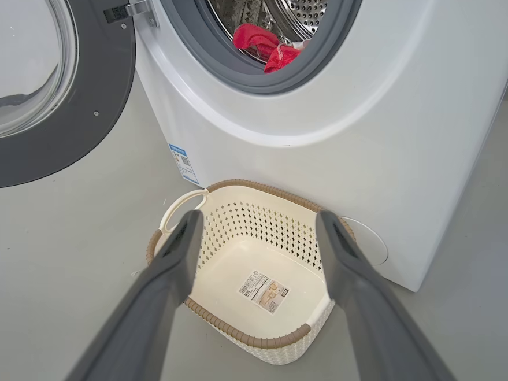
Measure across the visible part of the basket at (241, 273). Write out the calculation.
Actual size ≈ 23.0 cm
Edges: (209, 323), (292, 194)
Size in pixels = sqrt((292 - 209)^2 + (323 - 194)^2) = 153 px
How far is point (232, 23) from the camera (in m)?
0.508
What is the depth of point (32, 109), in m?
0.419
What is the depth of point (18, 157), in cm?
43.5
